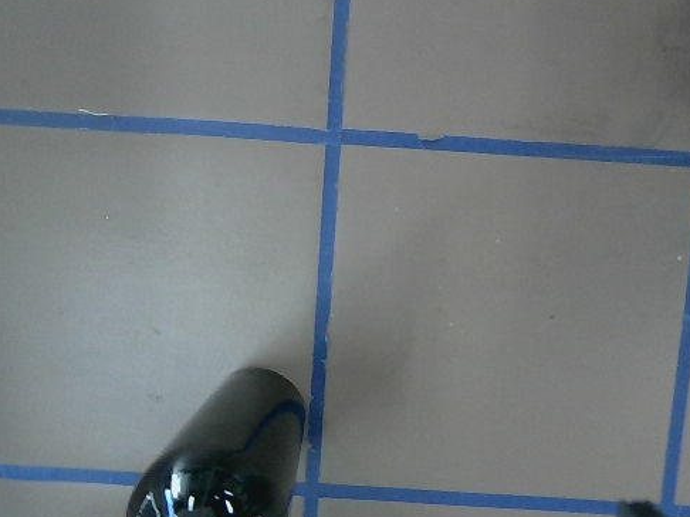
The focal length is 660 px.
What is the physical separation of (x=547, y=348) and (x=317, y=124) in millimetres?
212

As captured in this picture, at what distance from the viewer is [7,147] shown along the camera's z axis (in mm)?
434

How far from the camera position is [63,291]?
442 millimetres

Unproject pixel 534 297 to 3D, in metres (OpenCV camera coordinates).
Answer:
(0.126, 0.026, 0.430)

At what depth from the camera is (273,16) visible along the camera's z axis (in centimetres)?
42.0

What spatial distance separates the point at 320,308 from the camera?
437 millimetres

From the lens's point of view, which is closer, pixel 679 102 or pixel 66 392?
pixel 679 102

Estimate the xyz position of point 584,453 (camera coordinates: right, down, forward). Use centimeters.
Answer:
(16.3, 13.3, 43.9)

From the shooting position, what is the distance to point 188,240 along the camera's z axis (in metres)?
0.436

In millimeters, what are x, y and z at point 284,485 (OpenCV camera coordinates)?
(-30, 111, 320)

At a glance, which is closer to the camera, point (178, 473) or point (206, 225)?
point (178, 473)

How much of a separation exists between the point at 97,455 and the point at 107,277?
123 millimetres

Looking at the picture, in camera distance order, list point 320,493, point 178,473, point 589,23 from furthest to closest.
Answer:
point 320,493, point 589,23, point 178,473

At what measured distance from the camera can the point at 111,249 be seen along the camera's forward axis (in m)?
0.438

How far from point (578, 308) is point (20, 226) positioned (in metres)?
0.372

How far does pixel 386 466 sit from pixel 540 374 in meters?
0.121

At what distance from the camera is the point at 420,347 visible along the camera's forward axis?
43.6cm

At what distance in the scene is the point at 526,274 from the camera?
42.9 centimetres

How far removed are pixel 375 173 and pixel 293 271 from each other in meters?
0.084

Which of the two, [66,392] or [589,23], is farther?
[66,392]

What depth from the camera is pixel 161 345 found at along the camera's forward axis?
1.454 ft

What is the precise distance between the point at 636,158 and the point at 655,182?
0.79 inches

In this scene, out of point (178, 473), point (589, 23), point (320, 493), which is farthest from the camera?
point (320, 493)
